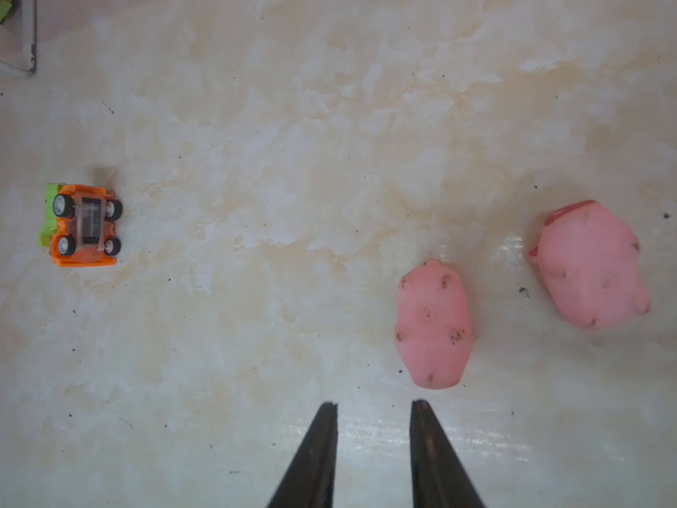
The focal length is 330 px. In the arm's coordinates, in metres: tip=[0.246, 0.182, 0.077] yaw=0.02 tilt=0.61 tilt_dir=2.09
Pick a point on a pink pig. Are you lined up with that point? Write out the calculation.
Pink pig: pixel (587, 251)
Spot straight below the gripper: (398, 374)
Error right in the picture ≈ 0.066 m
Error up in the picture ≈ 0.045 m
Picture right, in the arm's axes = (cos(yaw), sin(yaw)) = (cos(0.02), sin(0.02)) = (1.000, 0.020)
Picture up, in the arm's axes = (-sin(yaw), cos(yaw)) = (-0.020, 1.000)
Move = error right * picture right + error up * picture up = 0.066 * (1.000, 0.020) + 0.045 * (-0.020, 1.000) = (0.065, 0.046) m
New position = tip + move = (0.246, 0.182) + (0.065, 0.046) = (0.311, 0.228) m
Length of the move = sqrt(0.065^2 + 0.046^2) = 0.080 m
Lined up (within 0.02 m)? 0.080 >= 0.02, so no
